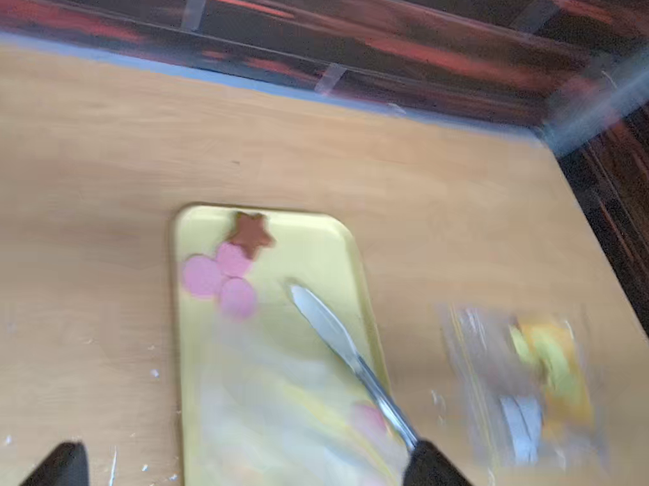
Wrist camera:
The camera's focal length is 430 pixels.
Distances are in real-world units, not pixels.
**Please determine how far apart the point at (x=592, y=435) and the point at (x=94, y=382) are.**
It's about 23.1 inches.

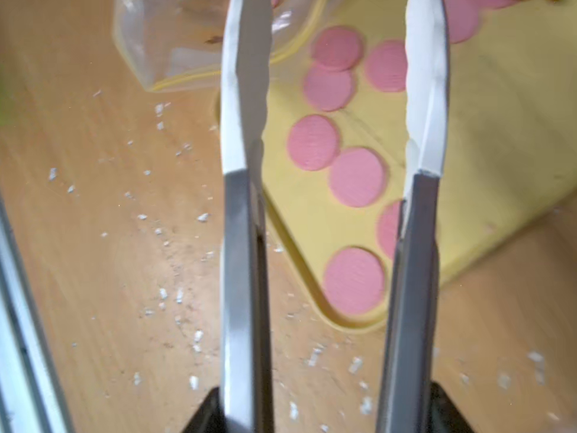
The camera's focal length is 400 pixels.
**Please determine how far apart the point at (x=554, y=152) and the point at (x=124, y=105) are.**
It's about 13.8 inches.

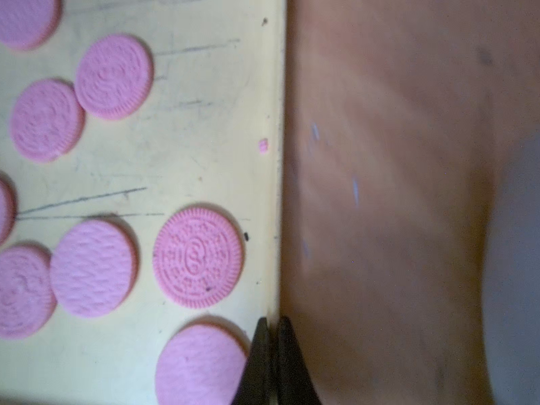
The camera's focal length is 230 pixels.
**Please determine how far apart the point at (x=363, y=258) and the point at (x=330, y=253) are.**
It's about 0.5 inches.

